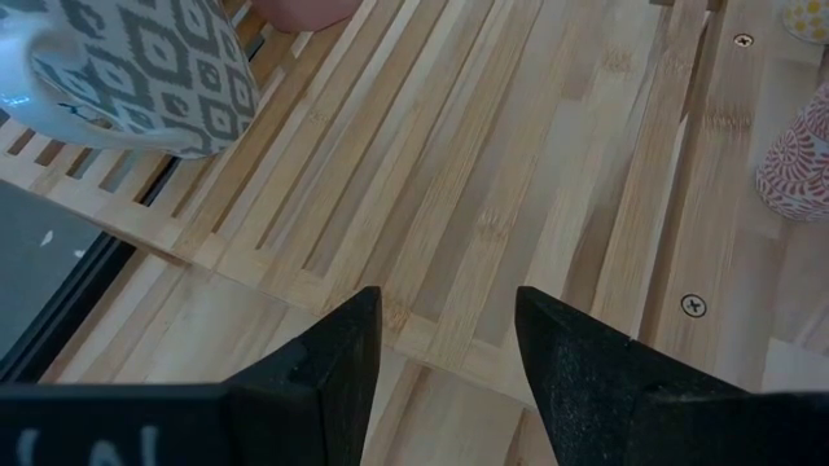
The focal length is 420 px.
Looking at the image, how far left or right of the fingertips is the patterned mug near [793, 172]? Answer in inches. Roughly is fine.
10 to the right
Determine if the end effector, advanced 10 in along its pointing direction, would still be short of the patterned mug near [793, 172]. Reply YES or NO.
NO
